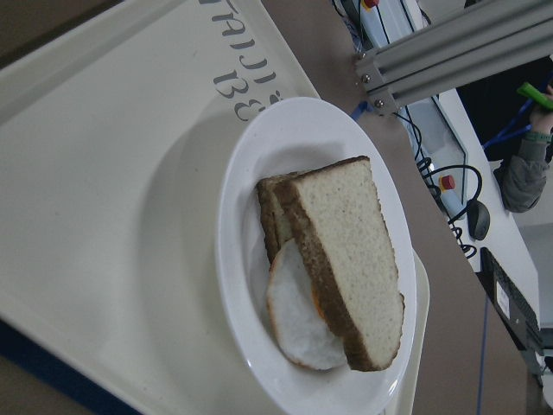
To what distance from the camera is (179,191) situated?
0.229 m

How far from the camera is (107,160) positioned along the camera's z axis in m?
0.200

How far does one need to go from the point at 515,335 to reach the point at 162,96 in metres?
0.856

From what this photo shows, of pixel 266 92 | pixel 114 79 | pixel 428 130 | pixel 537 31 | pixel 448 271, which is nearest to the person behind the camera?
pixel 114 79

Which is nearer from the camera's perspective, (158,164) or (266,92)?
(158,164)

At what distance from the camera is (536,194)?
119.3cm

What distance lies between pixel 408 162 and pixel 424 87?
0.338ft

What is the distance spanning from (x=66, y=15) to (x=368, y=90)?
313mm

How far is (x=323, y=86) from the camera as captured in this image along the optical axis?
0.372m

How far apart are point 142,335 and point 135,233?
50mm

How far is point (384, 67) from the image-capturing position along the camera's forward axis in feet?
1.368

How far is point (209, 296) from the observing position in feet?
0.758

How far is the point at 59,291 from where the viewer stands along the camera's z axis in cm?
17.3

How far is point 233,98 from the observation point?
0.277 metres

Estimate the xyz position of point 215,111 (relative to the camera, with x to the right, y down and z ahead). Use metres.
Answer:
(-0.040, -0.064, 0.262)

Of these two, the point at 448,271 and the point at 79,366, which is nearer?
the point at 79,366

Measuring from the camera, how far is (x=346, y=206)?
0.862ft

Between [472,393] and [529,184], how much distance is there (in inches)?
35.12

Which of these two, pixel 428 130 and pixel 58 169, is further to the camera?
pixel 428 130

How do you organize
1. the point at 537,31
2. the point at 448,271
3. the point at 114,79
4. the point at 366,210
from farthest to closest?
the point at 448,271 → the point at 537,31 → the point at 366,210 → the point at 114,79

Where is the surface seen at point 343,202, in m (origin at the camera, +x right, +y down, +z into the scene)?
(0.043, -0.005, 0.262)

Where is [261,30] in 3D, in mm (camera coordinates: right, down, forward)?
(-12, -138, 310)

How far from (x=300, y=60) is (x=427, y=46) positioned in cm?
13.2
